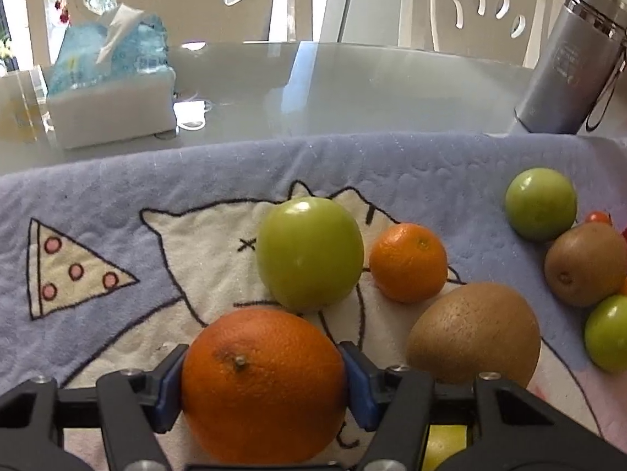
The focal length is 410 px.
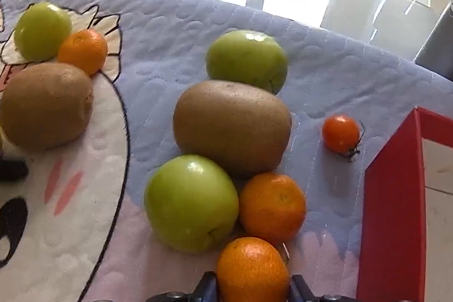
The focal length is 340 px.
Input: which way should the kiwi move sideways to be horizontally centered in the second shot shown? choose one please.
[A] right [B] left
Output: [A]
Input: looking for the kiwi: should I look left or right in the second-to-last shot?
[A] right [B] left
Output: [A]
